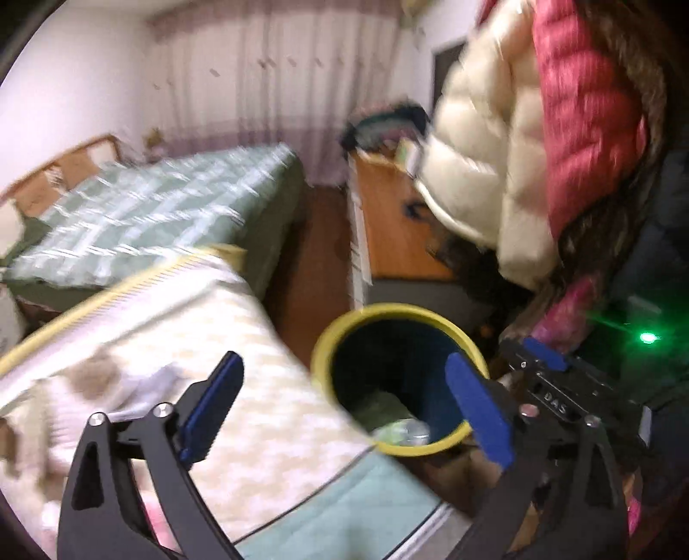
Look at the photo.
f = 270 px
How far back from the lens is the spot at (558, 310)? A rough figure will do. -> ~29 centimetres
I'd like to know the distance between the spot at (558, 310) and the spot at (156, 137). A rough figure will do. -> ~388 centimetres
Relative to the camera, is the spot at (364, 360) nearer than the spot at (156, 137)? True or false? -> true
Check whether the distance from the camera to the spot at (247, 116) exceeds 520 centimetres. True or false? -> false
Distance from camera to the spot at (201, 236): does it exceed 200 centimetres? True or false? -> false
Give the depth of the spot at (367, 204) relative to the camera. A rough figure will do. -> ~108 centimetres
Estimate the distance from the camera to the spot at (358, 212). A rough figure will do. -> ~108 centimetres
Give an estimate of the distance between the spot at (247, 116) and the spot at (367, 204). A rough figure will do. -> ~233 centimetres
